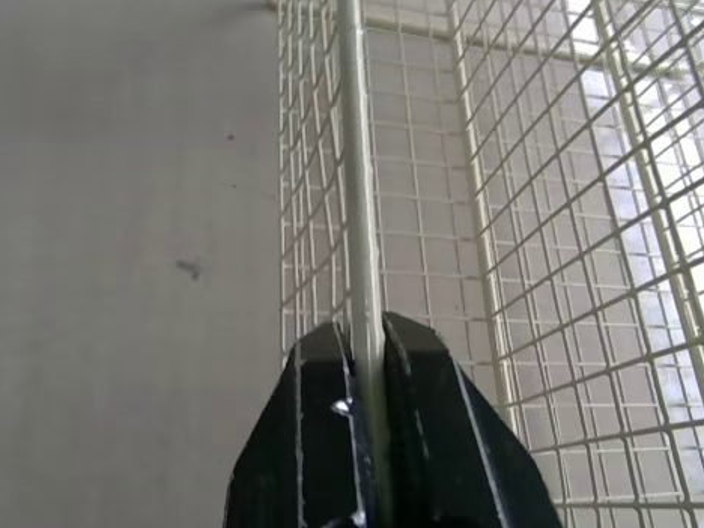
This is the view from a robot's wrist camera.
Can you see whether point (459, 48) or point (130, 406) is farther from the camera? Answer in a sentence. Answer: Point (459, 48) is the more distant one.
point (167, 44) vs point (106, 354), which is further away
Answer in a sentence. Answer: Point (167, 44) is the more distant one.
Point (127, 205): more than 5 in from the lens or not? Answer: Yep.
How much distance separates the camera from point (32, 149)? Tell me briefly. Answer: Somewhere near 6.7 in.
